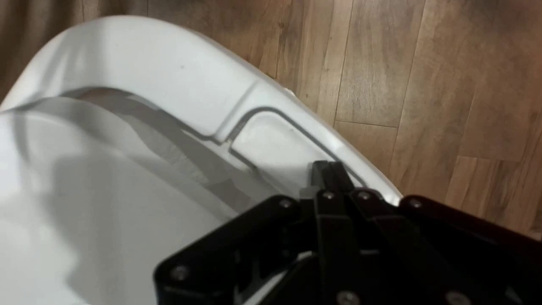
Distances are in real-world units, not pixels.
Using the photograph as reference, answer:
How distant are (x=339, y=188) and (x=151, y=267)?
11.8 cm

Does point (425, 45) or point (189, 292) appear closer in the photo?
point (189, 292)

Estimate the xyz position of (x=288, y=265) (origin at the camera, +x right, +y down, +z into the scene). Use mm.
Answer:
(6, 44, 122)

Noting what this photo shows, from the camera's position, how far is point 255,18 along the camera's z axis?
0.685 meters

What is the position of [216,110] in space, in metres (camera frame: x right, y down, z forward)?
(-0.029, -0.022, 0.160)

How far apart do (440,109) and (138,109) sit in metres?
0.712

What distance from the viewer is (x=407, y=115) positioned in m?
0.720

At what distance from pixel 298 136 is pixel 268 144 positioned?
0.053 feet

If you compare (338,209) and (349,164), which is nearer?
(338,209)

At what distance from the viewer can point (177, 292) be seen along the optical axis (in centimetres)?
7.9

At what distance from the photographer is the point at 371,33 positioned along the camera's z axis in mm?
678

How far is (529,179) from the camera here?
2.445 feet

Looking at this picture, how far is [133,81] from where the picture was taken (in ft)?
0.522

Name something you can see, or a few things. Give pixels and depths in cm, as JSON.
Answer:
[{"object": "rounded latch button", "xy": [271, 142], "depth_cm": 16.2}, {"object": "lid", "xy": [38, 178], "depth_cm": 17.5}]

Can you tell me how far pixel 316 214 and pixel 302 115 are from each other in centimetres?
6.9

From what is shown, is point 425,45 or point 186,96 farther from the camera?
point 425,45

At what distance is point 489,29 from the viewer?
2.180 ft

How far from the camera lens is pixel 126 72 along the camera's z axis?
15.9 centimetres
